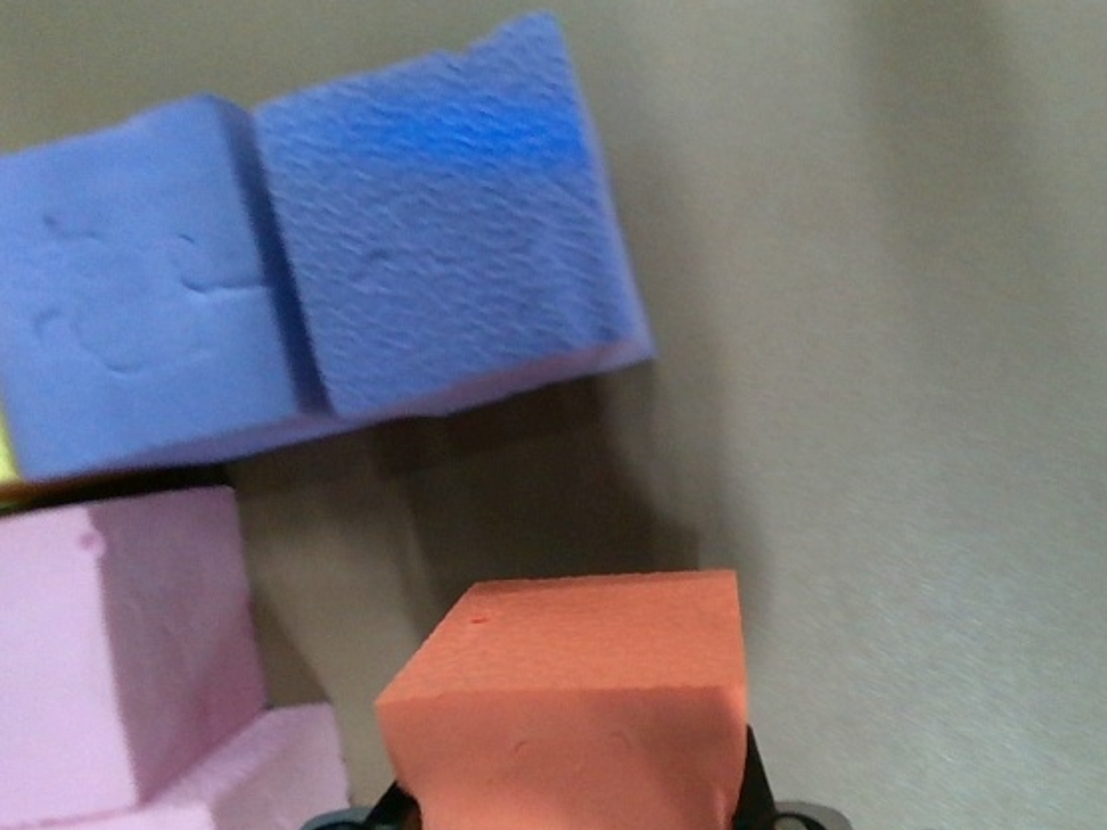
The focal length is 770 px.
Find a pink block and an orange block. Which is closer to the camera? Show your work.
Pink block: pixel (130, 674), depth ≈ 15.9 cm
Orange block: pixel (563, 725), depth ≈ 11.5 cm
Compare the depths: 11.5 < 15.9
Closer to the camera: orange block
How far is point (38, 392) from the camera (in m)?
0.146
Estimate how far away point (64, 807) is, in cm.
15.5
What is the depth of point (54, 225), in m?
0.143
